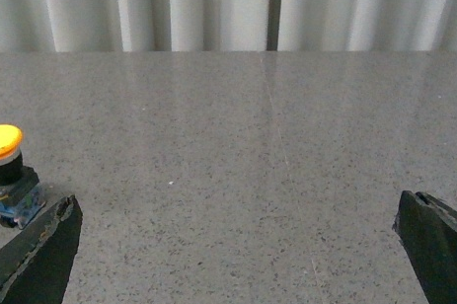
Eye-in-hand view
With respect to the fingers, the yellow button at column 1, row 172 is located on the left.
The axial distance from the jaws to the yellow button at column 1, row 172 is 0.154 m.
